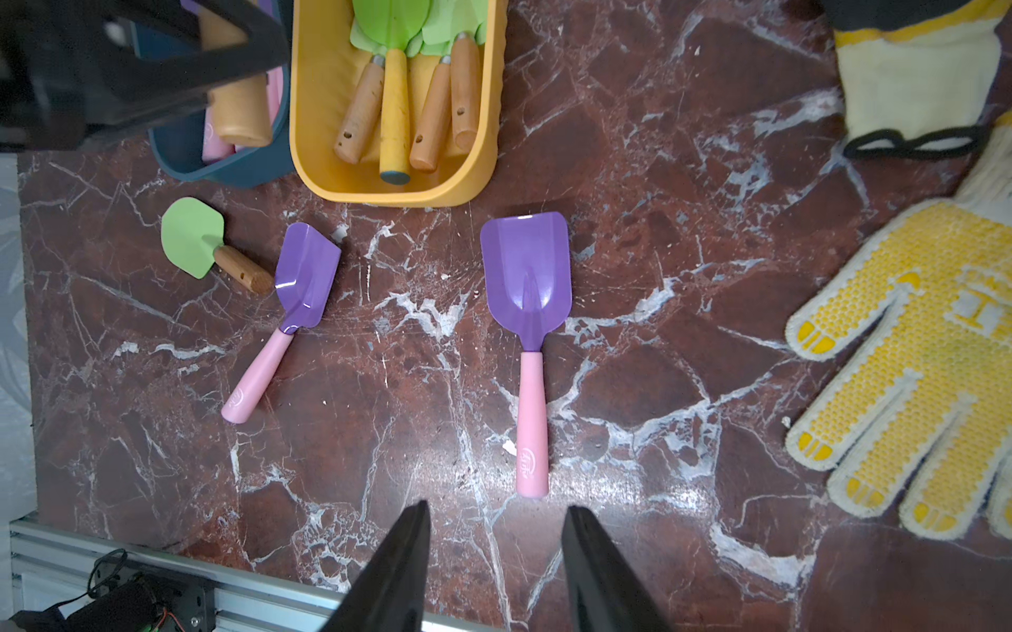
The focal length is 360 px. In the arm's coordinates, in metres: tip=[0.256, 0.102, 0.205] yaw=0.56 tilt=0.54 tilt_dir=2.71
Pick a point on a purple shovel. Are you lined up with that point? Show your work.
Purple shovel: pixel (525, 244)
Where the gripper would land: (573, 381)
Offset right in the image ≈ -0.037 m
Offset up in the image ≈ 0.101 m
Image right, in the arm's axes = (cos(yaw), sin(yaw)) = (cos(0.56), sin(0.56)) = (0.847, 0.531)
Image up, in the arm's axes = (-sin(yaw), cos(yaw)) = (-0.531, 0.847)
Move = offset right * image right + offset up * image up = -0.037 * (0.847, 0.531) + 0.101 * (-0.531, 0.847) = (-0.085, 0.066) m
Target = tip + move = (0.256, 0.102) + (-0.085, 0.066) = (0.171, 0.168) m
Distance to move = sqrt((-0.085)^2 + 0.066^2) = 0.108 m
Lined up (within 0.02 m)? 0.108 >= 0.02, so no
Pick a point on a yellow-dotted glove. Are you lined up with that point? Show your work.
Yellow-dotted glove: pixel (915, 402)
Where the gripper would land: (573, 381)
Offset right in the image ≈ 0.208 m
Offset up in the image ≈ 0.002 m
Image right, in the arm's axes = (cos(yaw), sin(yaw)) = (cos(0.56), sin(0.56)) = (0.847, 0.531)
Image up, in the arm's axes = (-sin(yaw), cos(yaw)) = (-0.531, 0.847)
Move = offset right * image right + offset up * image up = 0.208 * (0.847, 0.531) + 0.002 * (-0.531, 0.847) = (0.175, 0.112) m
Target = tip + move = (0.256, 0.102) + (0.175, 0.112) = (0.431, 0.214) m
Distance to move = sqrt(0.175^2 + 0.112^2) = 0.208 m
Lined up (within 0.02 m)? 0.208 >= 0.02, so no
